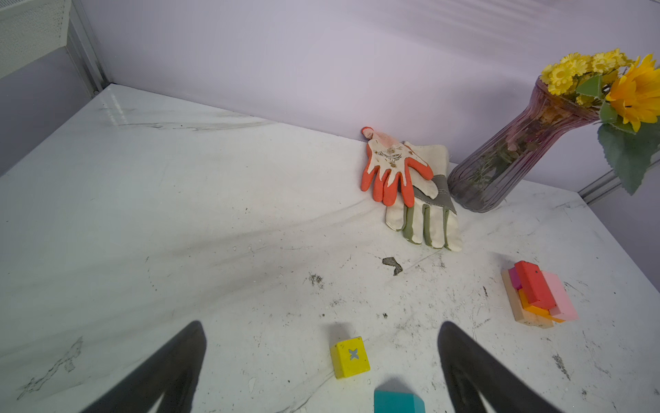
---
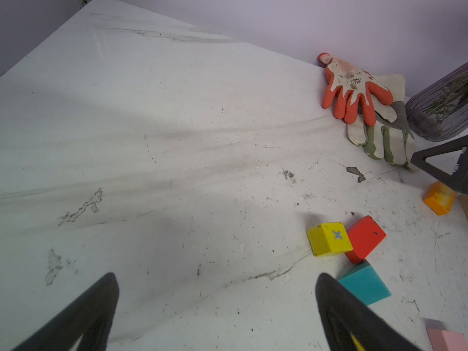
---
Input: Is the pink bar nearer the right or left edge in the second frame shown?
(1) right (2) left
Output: 1
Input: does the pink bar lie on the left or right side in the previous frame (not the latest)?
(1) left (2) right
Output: 2
